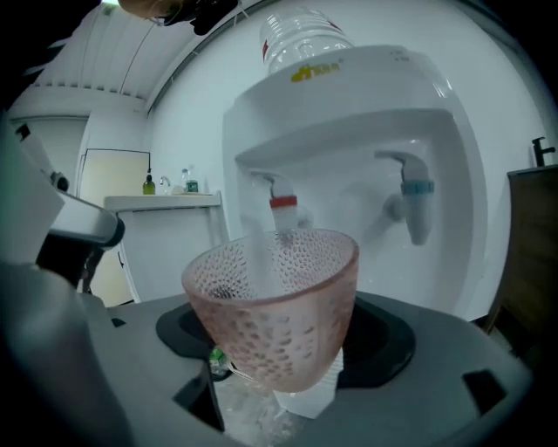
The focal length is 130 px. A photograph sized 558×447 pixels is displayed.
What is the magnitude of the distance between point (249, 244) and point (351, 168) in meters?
0.124

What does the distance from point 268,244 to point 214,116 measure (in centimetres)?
84.5

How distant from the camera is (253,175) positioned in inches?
6.54

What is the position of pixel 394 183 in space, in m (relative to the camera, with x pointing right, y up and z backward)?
(0.112, 0.038, -0.102)

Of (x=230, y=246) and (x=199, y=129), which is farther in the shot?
(x=199, y=129)

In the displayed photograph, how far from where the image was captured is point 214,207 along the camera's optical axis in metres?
0.612

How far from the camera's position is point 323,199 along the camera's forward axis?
13.8 centimetres

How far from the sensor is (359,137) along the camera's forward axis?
0.107 metres

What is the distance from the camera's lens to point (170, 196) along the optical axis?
0.458m

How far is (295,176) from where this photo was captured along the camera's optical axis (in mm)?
149

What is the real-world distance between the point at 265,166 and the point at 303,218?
0.270ft

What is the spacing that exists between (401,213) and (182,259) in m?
0.719

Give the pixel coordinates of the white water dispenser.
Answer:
[349,114]

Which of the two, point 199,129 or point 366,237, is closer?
point 366,237

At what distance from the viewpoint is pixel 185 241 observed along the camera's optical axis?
0.528 m

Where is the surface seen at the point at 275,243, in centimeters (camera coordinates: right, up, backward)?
(-0.4, -1.7, -10.9)

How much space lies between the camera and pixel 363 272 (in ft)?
0.407

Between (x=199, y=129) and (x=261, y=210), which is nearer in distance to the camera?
(x=261, y=210)

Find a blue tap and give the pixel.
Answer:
(418, 196)
